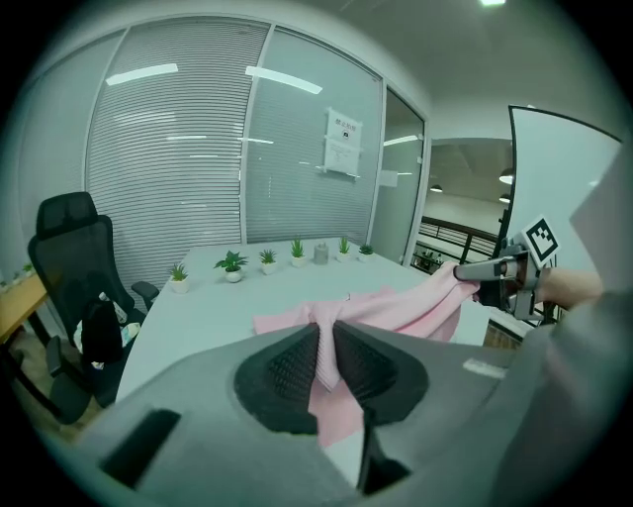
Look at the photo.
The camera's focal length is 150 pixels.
Tell me the distance from the viewpoint to the spot at (403, 171). [cm] -> Around 156.6 centimetres
What's the straight distance from the spot at (267, 223) over to the spot at (326, 331) (cm)? -> Around 93.1 centimetres
camera distance: the spot at (227, 328) less than the spot at (210, 170)? (yes/no) -> Yes
how about the spot at (326, 331), is it farther than 20 centimetres from the camera
(yes/no) -> No
Tell me the distance from the camera to the spot at (396, 222). [cm] -> Around 178.3 centimetres
How far is the spot at (420, 164) from where the picture was taken (cm)? -> Around 165.2 centimetres
